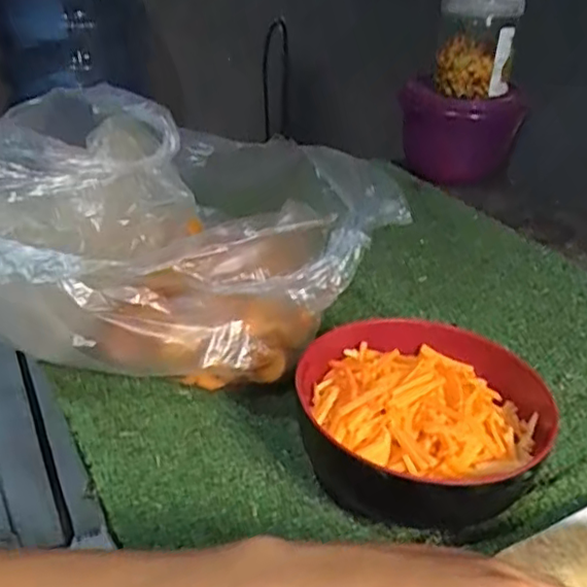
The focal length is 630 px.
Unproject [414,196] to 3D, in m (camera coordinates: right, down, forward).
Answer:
(0.141, -0.113, 0.731)

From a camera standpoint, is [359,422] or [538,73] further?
[538,73]

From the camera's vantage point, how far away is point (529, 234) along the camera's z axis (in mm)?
671

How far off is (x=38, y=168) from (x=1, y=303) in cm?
9.0

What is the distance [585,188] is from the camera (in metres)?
1.562

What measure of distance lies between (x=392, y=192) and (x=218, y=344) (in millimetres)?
146

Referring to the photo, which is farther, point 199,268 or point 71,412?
point 71,412

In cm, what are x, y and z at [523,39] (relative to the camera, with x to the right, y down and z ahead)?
(50.1, -55.3, 136.9)

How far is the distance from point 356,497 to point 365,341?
3.94 inches

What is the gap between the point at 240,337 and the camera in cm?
41.0

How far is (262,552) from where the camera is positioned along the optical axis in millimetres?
227

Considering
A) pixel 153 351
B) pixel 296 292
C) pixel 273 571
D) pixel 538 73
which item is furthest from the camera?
pixel 538 73

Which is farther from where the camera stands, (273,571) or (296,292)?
(296,292)

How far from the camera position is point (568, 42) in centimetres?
138.9

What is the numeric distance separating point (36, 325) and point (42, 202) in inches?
3.25

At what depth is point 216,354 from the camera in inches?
15.83

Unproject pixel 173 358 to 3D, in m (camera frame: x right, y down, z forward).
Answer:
(-0.077, 0.042, 0.406)

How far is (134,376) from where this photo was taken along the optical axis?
42.8 centimetres

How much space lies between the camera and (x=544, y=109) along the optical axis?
58.89 inches

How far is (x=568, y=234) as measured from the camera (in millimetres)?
677

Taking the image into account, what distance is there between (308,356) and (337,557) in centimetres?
17.2

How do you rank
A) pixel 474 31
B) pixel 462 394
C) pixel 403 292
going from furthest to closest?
pixel 474 31, pixel 403 292, pixel 462 394

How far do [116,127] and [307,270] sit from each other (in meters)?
0.188
